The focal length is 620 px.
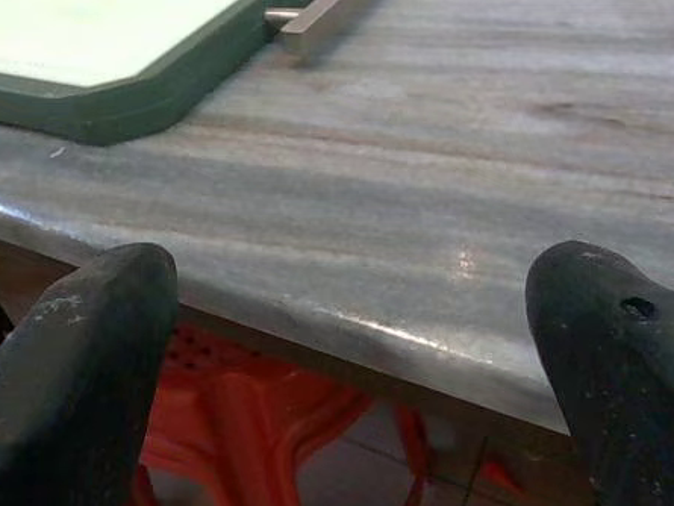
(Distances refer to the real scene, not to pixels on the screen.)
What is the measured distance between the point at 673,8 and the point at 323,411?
1.128ft

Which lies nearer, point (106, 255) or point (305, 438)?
point (106, 255)

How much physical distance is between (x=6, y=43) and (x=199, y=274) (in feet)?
0.550

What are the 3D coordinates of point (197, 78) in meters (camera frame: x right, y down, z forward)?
(-0.057, -0.071, 0.244)

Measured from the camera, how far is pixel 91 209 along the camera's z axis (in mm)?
201

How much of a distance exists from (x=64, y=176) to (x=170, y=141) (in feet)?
0.131

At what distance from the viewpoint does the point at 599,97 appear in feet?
0.737

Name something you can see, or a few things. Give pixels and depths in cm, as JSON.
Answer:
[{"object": "red stool", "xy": [282, 487], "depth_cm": 52.3}]

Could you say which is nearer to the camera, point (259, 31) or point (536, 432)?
point (536, 432)

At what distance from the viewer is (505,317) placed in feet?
0.503

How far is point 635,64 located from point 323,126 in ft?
0.412

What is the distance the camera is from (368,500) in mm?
841

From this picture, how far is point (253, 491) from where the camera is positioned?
0.526 m

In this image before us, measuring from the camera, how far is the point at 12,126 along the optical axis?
24.5 cm

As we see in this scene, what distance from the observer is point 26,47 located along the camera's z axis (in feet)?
0.839

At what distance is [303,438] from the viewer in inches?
19.11

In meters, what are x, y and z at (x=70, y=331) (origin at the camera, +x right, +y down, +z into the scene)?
(-0.031, 0.009, 0.070)

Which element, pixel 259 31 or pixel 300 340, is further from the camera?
pixel 259 31
